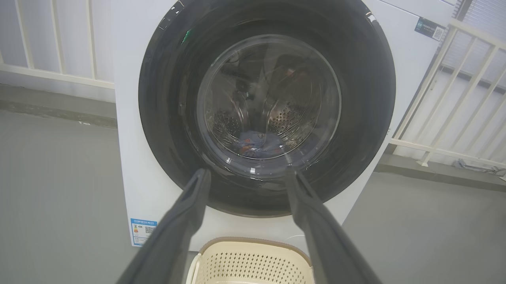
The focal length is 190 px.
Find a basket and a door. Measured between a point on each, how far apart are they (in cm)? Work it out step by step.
Basket: at (253, 260), depth ≈ 53.5 cm
Door: at (364, 99), depth ≈ 36.9 cm
Offset across the image ≈ 46.0 cm
Depth offset = 53.5 - 36.9 = 16.6 cm
Total distance = √(offset across the image² + depth offset²) = √(46.0² + 16.6²) = 48.9 cm
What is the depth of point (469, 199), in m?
1.296
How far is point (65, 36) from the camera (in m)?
0.953
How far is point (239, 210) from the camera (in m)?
0.458
